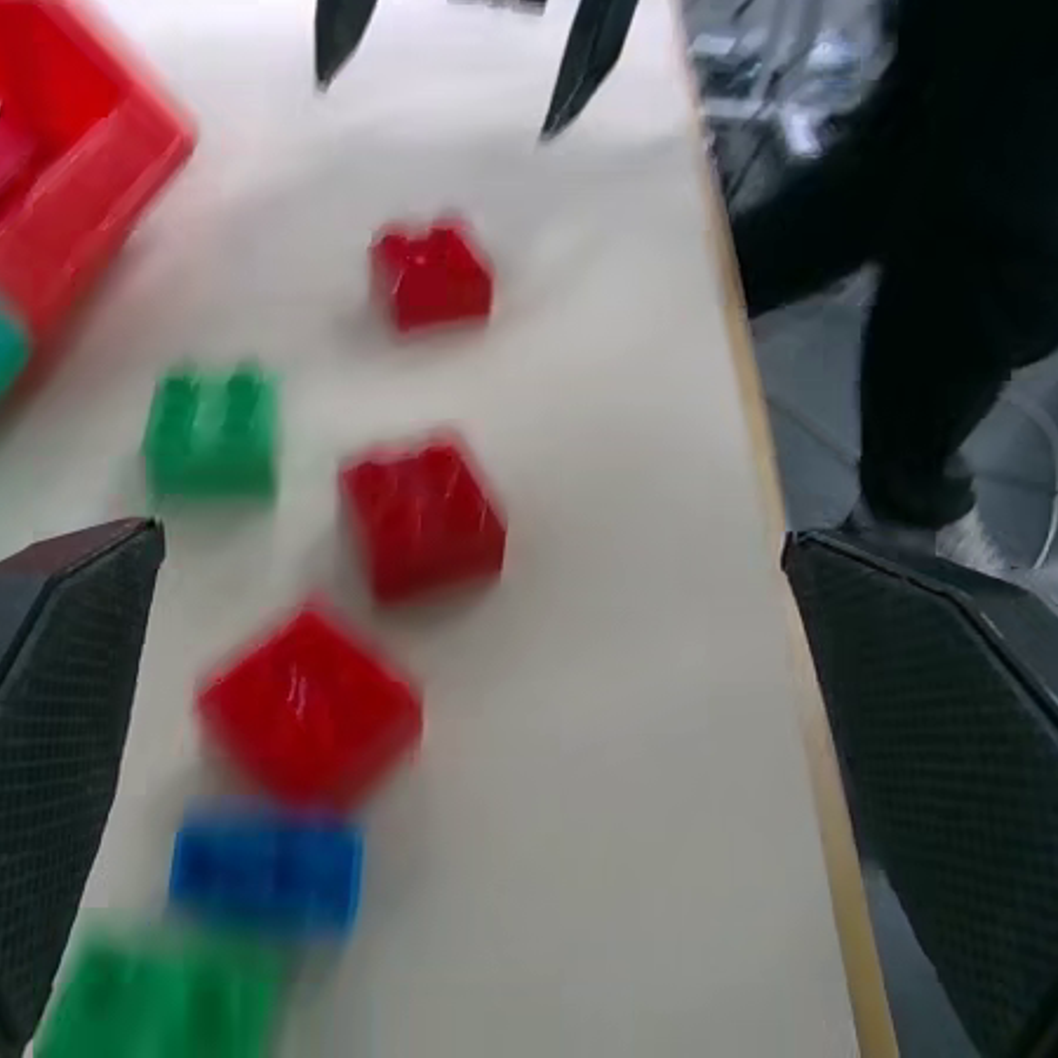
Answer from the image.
the red block seen at <311, 715> aperture needed	0.034 m
the green block seen at <135, 1000> or the red block seen at <311, 715> in front	the green block
line length the red block seen at <311, 715> to the green block seen at <135, 1000>	0.054 m
